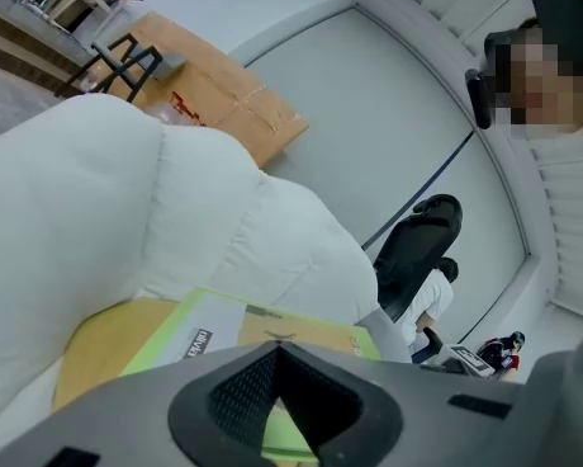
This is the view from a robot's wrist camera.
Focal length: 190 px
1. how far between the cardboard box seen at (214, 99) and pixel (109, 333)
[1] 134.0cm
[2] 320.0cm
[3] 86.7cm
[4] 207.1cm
1
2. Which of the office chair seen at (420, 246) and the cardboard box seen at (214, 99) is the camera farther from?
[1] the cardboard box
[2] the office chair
1
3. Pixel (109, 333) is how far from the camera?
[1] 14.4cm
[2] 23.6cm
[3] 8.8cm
1
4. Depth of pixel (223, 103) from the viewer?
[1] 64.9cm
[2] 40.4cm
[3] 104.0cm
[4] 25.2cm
3
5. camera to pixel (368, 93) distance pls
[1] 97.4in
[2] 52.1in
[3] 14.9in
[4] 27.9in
2
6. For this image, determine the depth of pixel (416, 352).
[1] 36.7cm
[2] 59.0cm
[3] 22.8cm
2
